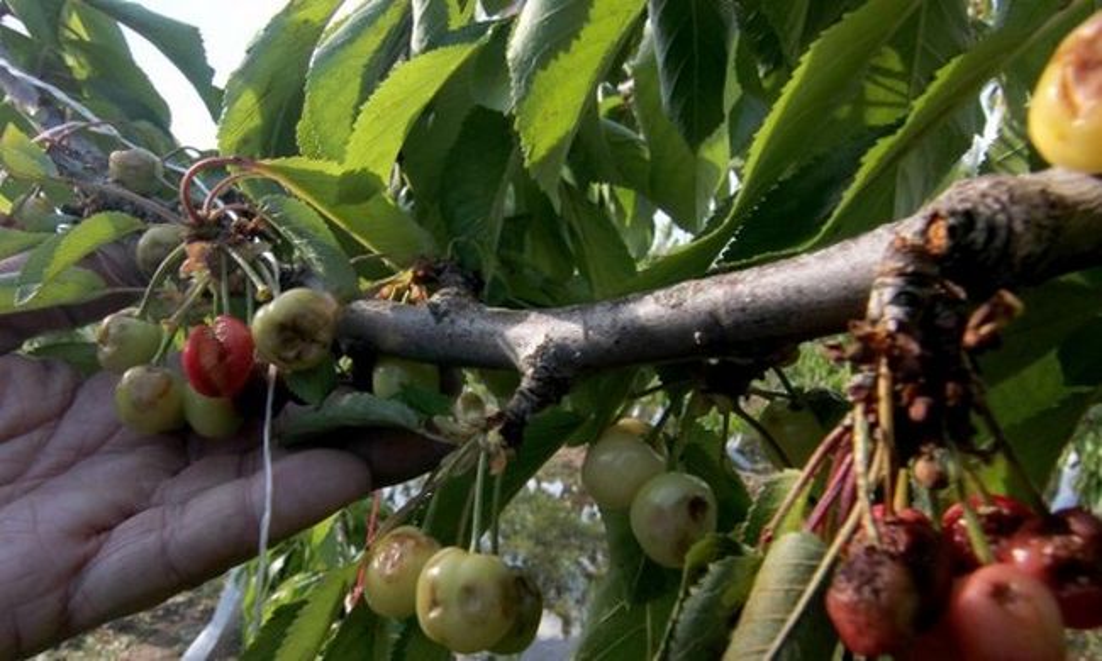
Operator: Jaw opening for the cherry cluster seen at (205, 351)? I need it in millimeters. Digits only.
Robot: 53
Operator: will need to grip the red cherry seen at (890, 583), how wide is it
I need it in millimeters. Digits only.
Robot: 21
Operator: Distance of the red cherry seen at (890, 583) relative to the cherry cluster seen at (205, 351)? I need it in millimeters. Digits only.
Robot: 189
